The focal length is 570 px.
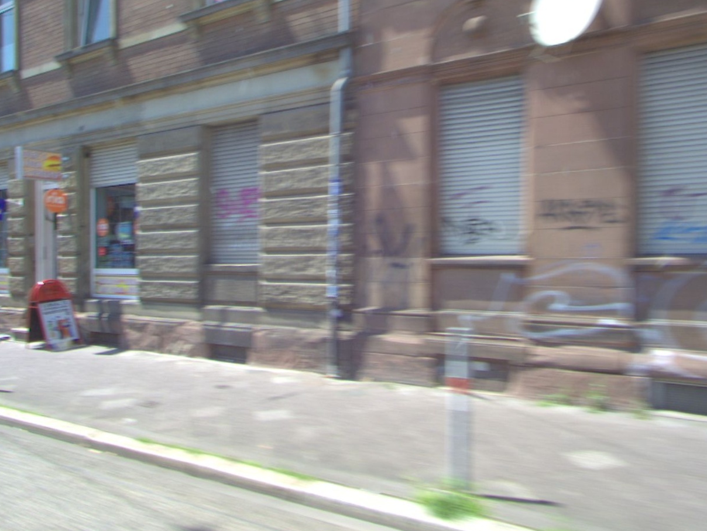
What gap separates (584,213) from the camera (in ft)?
18.6

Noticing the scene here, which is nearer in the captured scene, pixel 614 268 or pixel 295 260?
pixel 614 268

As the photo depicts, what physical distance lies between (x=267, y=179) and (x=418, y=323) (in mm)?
2832

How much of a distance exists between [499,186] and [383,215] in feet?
4.54

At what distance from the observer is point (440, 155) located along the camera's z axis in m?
6.67

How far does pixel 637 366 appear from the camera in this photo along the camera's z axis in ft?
17.7

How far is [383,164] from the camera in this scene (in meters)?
6.84

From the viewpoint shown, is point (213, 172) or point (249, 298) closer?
point (249, 298)

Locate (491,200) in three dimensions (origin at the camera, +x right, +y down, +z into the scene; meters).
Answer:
(1.56, -0.70, 6.48)

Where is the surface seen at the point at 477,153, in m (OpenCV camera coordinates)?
(1.41, -1.22, 6.53)

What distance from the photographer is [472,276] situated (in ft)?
20.9

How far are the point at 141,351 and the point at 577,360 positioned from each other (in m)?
6.45

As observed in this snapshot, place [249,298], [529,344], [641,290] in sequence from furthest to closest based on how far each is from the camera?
[249,298] → [529,344] → [641,290]

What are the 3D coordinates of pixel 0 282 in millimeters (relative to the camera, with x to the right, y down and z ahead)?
(-7301, 329, 11842)

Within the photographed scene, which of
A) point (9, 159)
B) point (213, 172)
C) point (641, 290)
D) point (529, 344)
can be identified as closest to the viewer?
point (641, 290)

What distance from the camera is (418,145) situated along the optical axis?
662 cm

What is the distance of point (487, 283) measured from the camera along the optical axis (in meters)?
6.27

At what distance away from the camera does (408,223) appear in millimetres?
6696

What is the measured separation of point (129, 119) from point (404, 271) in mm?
5488

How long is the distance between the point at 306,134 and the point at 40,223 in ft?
21.5

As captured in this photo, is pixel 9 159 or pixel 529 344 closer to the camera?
pixel 529 344

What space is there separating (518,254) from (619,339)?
1.35 meters

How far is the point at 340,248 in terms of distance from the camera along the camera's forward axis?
711 cm
